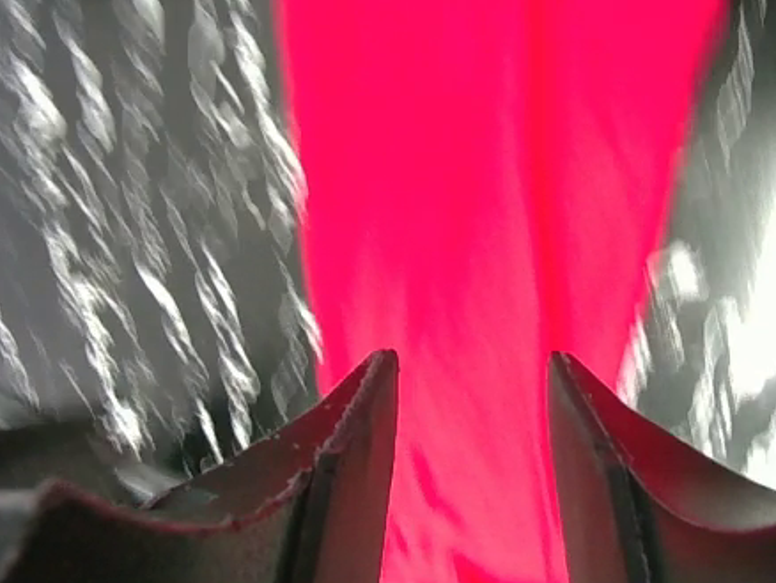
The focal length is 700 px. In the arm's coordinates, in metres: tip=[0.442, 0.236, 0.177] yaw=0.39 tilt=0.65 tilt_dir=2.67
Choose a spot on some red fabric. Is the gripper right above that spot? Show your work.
Red fabric: at (504, 4)
Going straight down, the gripper lands at: (649, 184)
Error right in the image ~ -0.061 m
Error up in the image ~ 0.068 m
Image right, in the arm's axes = (cos(yaw), sin(yaw)) = (cos(0.39), sin(0.39)) = (0.925, 0.380)
Image up, in the arm's axes = (-sin(yaw), cos(yaw)) = (-0.380, 0.925)
Move = error right * image right + error up * image up = -0.061 * (0.925, 0.380) + 0.068 * (-0.380, 0.925) = (-0.082, 0.040) m
Target = tip + move = (0.442, 0.236) + (-0.082, 0.040) = (0.360, 0.276) m
Distance to move = sqrt((-0.082)**2 + 0.040**2) = 0.091 m
Lined up (within 0.02 m)? 0.091 >= 0.02, so no
